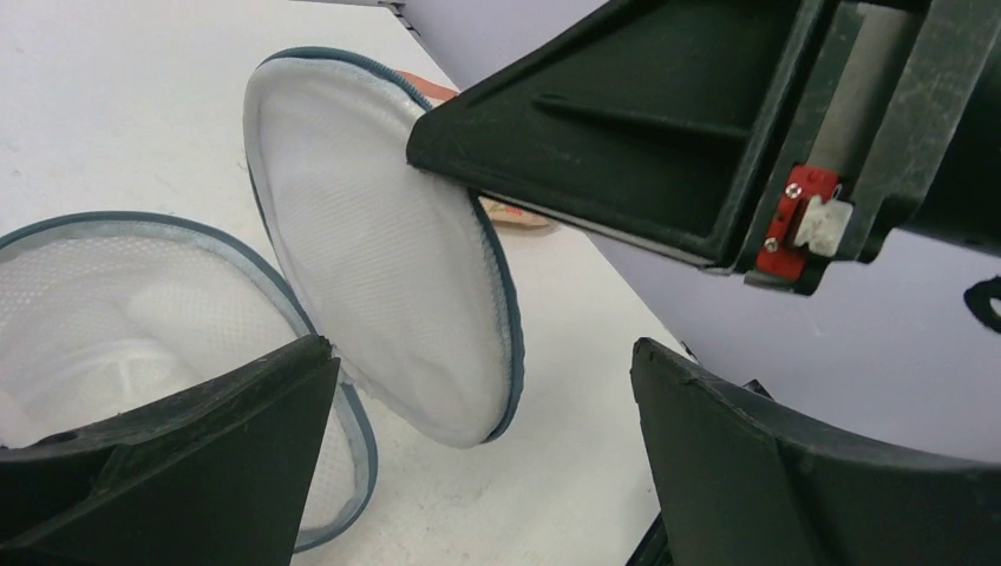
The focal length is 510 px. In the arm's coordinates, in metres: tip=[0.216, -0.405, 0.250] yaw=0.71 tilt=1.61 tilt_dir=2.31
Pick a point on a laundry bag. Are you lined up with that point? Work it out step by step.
Laundry bag: at (429, 330)
Where the gripper would land if it went straight down: (480, 347)
Error right in the image ≈ -0.015 m
Error up in the image ≈ 0.004 m
Image right, in the arm's axes = (cos(yaw), sin(yaw)) = (cos(0.71), sin(0.71)) = (0.758, 0.652)
Image up, in the arm's axes = (-sin(yaw), cos(yaw)) = (-0.652, 0.758)
Move = error right × image right + error up × image up = -0.015 × (0.758, 0.652) + 0.004 × (-0.652, 0.758) = (-0.014, -0.007) m
New position = tip + move = (0.216, -0.405) + (-0.014, -0.007) = (0.202, -0.412) m
Distance to move = √((-0.014)² + (-0.007)²) = 0.016 m
Lined up (within 0.02 m)? 0.016 < 0.02, so yes
